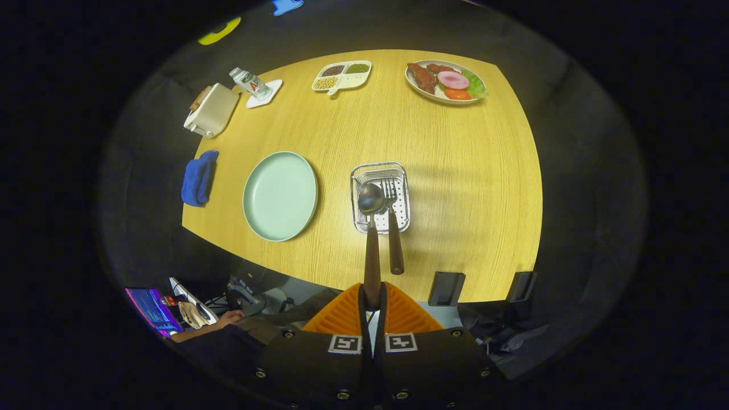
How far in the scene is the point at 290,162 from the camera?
1.211 ft

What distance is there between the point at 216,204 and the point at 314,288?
946mm

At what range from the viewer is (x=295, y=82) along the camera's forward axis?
0.423 meters

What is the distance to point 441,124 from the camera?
0.320 m

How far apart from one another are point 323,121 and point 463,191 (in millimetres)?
348

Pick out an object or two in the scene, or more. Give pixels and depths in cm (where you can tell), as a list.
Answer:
- green plate [280,195]: 37.3 cm
- wire holder [401,215]

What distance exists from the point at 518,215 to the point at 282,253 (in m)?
0.488

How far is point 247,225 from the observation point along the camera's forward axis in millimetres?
394

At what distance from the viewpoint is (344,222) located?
0.342 m

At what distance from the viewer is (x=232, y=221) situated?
41.0 centimetres

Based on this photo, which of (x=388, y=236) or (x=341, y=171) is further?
(x=341, y=171)

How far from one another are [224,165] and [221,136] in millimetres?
183

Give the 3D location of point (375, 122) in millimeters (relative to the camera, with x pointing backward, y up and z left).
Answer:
(-350, 217, -13)

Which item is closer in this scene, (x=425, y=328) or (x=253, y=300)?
(x=425, y=328)

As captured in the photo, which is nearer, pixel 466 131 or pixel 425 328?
pixel 425 328

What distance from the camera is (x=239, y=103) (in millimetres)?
484

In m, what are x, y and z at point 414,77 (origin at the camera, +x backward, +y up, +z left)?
(-0.320, 0.369, -0.106)

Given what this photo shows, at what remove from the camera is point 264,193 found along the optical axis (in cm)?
38.2
